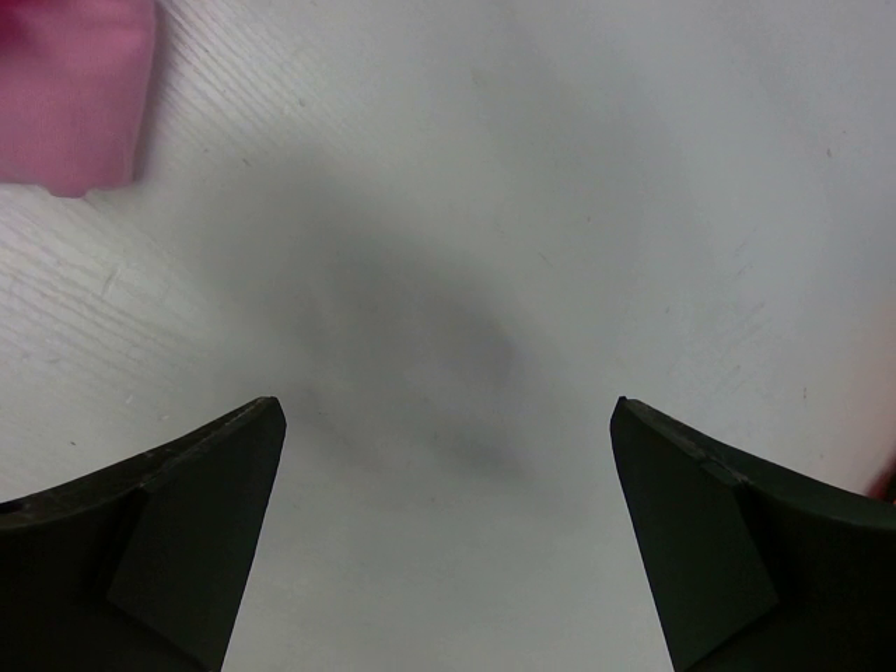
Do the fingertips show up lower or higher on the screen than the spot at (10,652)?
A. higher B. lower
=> A. higher
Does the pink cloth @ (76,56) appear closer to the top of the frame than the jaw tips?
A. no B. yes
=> B. yes
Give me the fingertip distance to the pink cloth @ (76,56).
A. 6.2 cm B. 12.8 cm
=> B. 12.8 cm
